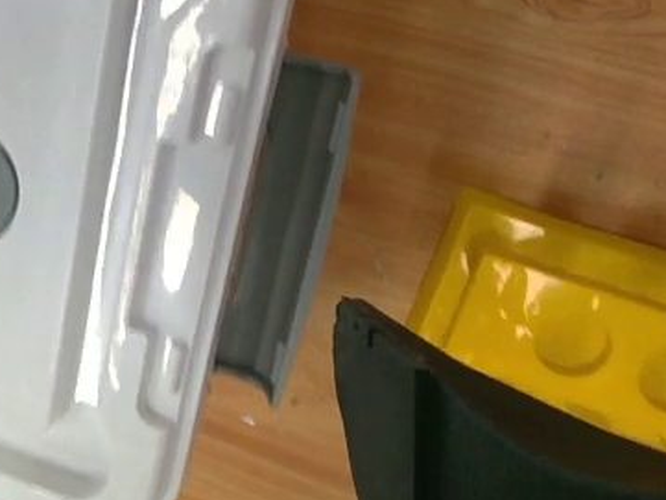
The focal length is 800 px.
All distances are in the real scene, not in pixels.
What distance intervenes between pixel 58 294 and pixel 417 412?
0.448ft

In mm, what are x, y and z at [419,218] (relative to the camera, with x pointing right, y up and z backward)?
(35, 14, -357)

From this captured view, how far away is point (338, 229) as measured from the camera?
0.363m

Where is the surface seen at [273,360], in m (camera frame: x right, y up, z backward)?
(-0.019, -0.034, -0.250)

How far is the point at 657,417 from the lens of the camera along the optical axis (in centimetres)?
27.6

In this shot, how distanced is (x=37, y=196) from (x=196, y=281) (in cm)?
4.9

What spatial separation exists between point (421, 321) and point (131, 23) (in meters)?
0.204

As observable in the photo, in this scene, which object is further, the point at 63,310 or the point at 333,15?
the point at 333,15

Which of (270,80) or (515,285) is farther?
(515,285)

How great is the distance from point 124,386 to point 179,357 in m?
0.019

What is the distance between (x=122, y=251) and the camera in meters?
0.209

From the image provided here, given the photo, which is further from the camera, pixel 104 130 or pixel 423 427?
pixel 104 130

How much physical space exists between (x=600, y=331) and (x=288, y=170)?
11.2 centimetres

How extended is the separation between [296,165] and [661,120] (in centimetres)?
17.2

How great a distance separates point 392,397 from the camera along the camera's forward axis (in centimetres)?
11.9

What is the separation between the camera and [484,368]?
0.277 meters

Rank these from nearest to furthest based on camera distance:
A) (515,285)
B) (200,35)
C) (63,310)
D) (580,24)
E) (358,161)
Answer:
(200,35)
(63,310)
(515,285)
(580,24)
(358,161)

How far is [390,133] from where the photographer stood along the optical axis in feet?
1.141

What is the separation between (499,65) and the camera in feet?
1.102

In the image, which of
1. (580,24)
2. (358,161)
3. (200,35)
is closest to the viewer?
(200,35)

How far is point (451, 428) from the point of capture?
97 mm

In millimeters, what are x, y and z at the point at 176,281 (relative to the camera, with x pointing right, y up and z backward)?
(-42, -8, -209)

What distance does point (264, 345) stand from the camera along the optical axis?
0.820 feet
